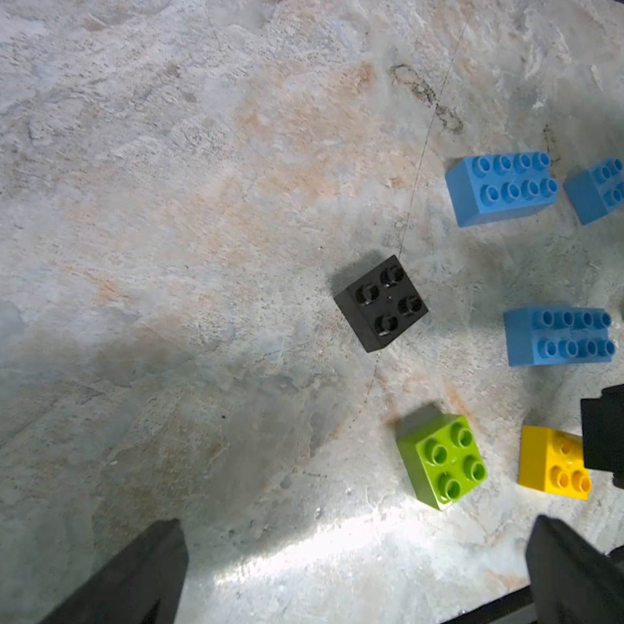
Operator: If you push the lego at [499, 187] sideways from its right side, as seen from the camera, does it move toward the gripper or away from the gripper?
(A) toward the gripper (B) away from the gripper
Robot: (A)
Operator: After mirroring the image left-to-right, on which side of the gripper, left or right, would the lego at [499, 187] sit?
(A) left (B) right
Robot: (A)
